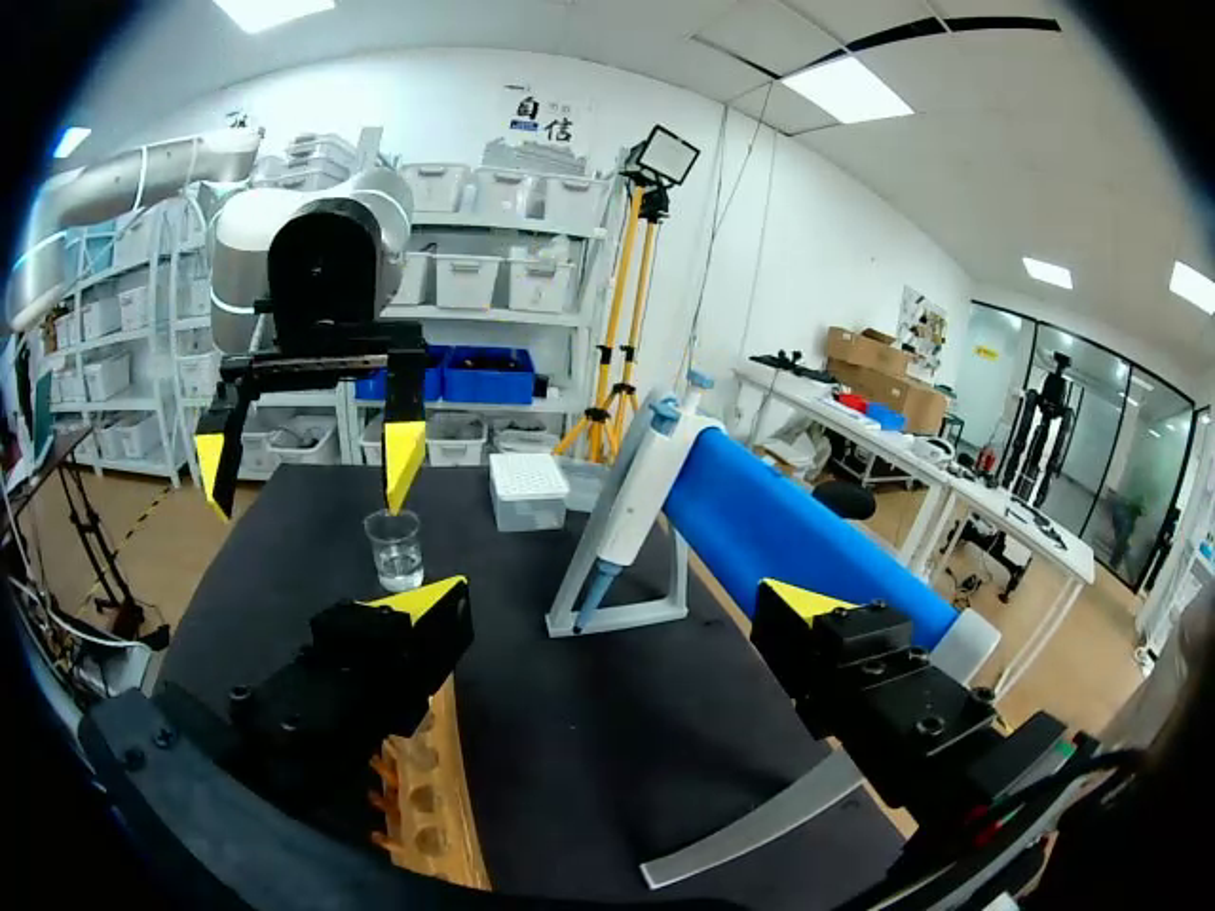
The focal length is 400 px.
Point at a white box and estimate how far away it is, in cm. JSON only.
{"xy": [528, 488], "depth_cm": 56.0}
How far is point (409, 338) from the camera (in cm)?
20.1
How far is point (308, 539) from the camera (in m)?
0.428
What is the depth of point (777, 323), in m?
2.759
